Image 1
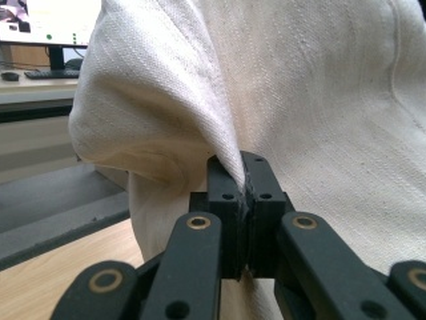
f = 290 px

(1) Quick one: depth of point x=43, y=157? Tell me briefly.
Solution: Somewhere near 141.3 cm.
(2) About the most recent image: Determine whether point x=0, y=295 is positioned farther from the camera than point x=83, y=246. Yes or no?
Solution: no
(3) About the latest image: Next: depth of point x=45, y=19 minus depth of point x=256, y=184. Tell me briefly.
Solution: It's 144.6 cm farther away.
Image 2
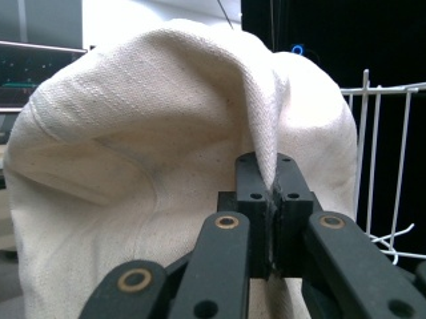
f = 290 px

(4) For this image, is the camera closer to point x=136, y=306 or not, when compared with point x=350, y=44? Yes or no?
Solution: yes
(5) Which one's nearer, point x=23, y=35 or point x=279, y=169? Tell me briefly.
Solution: Point x=279, y=169, it seems.
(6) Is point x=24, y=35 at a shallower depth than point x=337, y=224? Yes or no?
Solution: no
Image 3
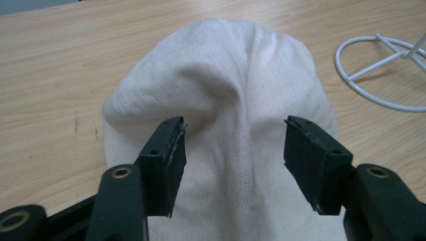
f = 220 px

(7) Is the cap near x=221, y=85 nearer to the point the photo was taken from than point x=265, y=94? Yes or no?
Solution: yes
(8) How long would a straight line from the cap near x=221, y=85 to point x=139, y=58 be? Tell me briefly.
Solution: Approximately 22.0 cm.
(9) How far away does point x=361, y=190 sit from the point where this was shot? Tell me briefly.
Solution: Depth: 6.1 cm.
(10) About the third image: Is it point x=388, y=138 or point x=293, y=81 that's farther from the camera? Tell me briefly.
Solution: point x=388, y=138
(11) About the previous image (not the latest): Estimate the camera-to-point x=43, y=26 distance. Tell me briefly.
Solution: Around 184.3 cm.
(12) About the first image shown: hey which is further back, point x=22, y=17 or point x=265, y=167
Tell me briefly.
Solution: Farther: point x=22, y=17
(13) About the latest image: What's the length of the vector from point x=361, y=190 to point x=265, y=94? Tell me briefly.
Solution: Just about 9.6 cm.
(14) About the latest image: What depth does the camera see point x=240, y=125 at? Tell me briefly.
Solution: Somewhere near 11.6 cm.
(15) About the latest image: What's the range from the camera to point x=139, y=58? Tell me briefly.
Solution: That's 30.1 cm.
